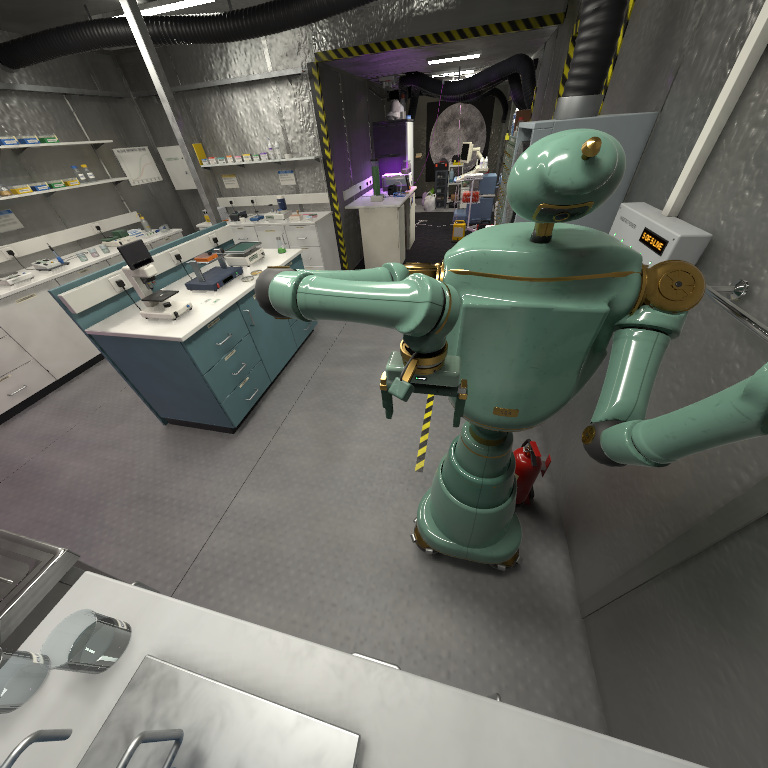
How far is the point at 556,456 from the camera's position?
1.696 m

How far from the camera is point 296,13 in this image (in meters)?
2.075

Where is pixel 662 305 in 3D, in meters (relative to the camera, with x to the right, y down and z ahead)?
(0.518, -0.146, 0.539)

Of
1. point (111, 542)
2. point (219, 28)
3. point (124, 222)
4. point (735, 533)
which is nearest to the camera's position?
point (735, 533)

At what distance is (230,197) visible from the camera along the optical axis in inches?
158.45

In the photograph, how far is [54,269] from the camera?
2707mm

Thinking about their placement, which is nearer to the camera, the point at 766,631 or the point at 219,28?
the point at 766,631

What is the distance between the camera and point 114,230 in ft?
11.528

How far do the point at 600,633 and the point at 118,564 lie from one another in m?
2.259

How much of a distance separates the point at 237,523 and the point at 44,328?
2687 millimetres

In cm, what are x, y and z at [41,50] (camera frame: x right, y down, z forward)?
(-284.6, -277.1, 240.9)

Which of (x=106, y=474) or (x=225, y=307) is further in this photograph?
(x=106, y=474)

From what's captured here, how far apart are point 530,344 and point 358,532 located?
4.488 feet

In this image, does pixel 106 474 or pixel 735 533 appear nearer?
pixel 735 533

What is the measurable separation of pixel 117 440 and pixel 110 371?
115.2 cm

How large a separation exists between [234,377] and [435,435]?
1.451m

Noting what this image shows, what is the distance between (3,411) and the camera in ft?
7.802

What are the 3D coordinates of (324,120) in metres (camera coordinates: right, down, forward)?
(-0.670, -2.969, 3.267)

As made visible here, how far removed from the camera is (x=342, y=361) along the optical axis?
2.752 metres

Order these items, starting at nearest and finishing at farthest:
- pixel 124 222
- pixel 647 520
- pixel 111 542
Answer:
pixel 647 520 → pixel 111 542 → pixel 124 222

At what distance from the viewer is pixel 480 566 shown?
1.404m

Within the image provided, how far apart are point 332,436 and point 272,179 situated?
3671 millimetres

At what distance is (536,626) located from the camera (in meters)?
1.225
